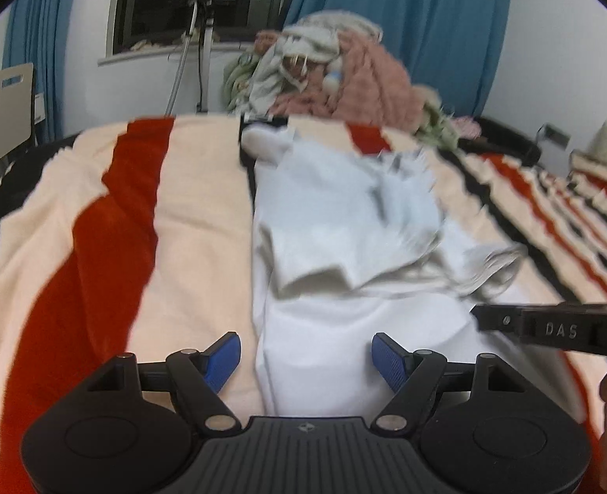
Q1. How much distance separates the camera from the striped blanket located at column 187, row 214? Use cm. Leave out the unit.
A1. 26.8

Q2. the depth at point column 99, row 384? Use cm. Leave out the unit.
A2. 6.7

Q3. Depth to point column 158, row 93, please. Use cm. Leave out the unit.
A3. 130.5

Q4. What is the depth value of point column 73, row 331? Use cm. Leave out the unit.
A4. 13.3

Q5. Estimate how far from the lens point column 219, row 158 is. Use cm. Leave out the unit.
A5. 38.0

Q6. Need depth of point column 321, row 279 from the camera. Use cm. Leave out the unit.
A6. 17.9

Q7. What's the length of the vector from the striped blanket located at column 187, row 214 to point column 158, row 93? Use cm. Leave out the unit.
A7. 149.7

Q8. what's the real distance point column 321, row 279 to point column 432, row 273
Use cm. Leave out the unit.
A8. 8.8

